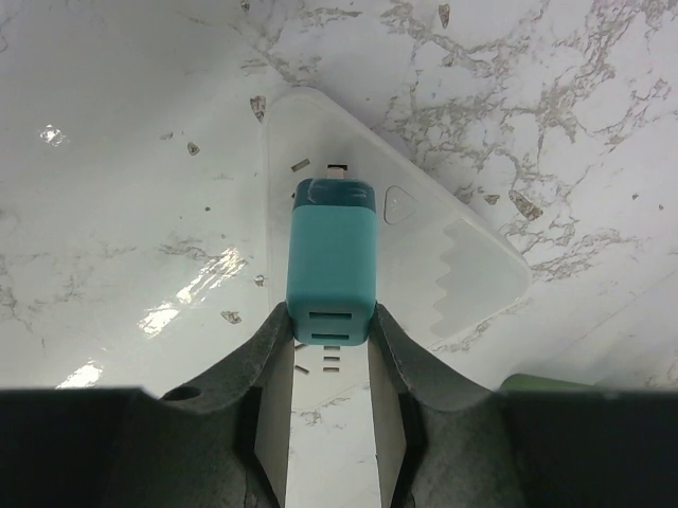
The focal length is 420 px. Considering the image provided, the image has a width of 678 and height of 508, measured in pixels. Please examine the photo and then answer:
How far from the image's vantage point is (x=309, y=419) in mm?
253

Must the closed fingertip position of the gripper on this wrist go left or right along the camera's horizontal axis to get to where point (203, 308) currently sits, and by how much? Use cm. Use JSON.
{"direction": "left", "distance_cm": 6.5}

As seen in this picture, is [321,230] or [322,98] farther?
[322,98]

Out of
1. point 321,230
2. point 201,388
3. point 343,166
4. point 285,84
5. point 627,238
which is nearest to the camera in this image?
point 201,388

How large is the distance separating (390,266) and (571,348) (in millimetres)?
148

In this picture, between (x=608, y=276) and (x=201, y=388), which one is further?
(x=608, y=276)

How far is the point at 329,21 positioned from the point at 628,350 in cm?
29.0

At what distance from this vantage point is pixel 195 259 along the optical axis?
7.83 inches

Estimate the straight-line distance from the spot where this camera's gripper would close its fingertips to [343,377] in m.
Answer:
0.109

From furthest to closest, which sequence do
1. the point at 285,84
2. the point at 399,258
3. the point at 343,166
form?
the point at 399,258 → the point at 343,166 → the point at 285,84

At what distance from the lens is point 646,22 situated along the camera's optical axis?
19.9 cm

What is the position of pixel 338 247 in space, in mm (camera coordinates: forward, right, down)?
(143, 1, -3)

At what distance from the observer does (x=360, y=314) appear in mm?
134

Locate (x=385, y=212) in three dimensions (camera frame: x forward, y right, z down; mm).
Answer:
(213, 25, -22)

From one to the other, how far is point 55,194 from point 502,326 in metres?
0.247

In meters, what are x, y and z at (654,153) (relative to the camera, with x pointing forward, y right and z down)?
(0.229, 0.177, -0.056)

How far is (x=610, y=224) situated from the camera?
0.242 meters

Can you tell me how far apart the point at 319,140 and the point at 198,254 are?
0.079 metres

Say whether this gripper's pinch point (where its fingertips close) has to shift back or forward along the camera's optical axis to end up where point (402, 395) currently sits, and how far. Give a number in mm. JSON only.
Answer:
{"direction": "back", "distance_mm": 77}

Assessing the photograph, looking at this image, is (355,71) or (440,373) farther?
(355,71)

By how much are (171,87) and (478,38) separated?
0.136 metres

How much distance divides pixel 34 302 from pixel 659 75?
328mm

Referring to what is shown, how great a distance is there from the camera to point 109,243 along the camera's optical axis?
0.615 ft

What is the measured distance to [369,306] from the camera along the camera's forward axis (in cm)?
13.4

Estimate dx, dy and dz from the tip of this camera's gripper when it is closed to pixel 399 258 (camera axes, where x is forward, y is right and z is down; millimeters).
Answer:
(78, 36, -19)

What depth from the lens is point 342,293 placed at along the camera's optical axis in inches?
5.21

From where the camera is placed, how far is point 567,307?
26.1 centimetres
